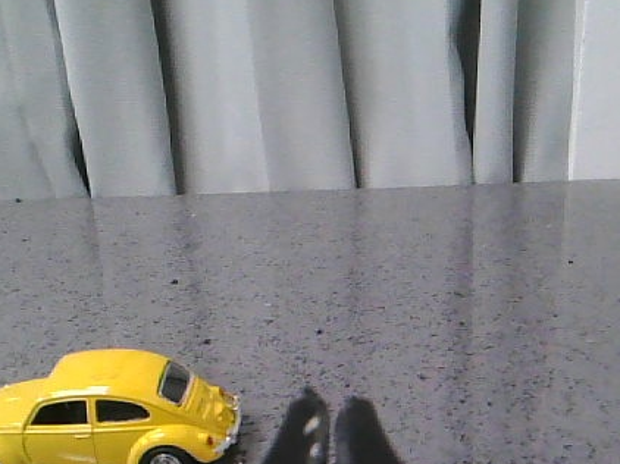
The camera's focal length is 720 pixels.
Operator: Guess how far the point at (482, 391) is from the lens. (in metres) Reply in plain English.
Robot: About 0.319 m from the camera.
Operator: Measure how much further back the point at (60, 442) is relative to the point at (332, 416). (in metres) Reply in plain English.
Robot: By about 0.162 m.
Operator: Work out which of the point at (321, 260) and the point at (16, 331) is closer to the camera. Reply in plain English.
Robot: Closer: the point at (16, 331)
